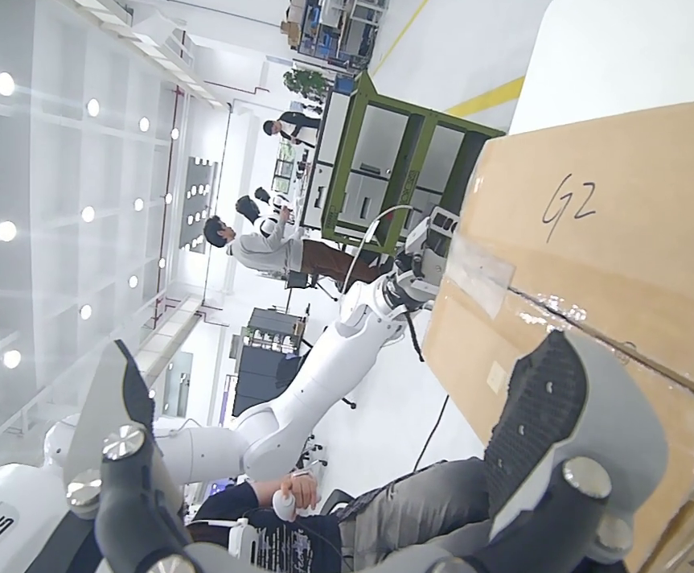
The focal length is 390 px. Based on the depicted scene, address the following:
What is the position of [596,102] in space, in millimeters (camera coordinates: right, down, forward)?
(310, -230, 492)

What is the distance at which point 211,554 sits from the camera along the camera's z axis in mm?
58

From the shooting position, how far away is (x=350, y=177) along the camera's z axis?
6.639 ft

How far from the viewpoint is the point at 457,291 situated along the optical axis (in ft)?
1.30

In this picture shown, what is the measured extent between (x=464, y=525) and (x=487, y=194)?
2.616ft

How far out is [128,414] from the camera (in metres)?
0.08

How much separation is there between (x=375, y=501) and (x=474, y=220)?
0.89m

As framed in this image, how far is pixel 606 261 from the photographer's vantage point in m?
0.22

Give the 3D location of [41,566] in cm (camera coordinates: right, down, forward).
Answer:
(-5.7, 5.2, 6.1)

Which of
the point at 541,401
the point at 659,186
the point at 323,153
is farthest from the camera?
the point at 323,153

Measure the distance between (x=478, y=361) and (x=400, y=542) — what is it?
2.651 ft

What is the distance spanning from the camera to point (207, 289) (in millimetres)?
6213

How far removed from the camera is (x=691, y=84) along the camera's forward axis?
1.202 ft

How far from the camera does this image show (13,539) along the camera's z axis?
11.29 inches

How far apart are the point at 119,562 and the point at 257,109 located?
23.198 feet

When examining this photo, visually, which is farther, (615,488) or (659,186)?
(659,186)

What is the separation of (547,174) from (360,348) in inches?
15.47

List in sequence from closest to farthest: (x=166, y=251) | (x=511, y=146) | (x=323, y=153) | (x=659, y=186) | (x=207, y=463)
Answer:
(x=659, y=186), (x=511, y=146), (x=207, y=463), (x=323, y=153), (x=166, y=251)

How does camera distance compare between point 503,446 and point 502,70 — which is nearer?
point 503,446

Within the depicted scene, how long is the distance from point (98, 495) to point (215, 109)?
7376 millimetres

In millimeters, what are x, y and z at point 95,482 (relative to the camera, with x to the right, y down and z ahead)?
(-52, 40, 71)

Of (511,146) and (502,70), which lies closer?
(511,146)

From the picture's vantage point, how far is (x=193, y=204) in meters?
6.48
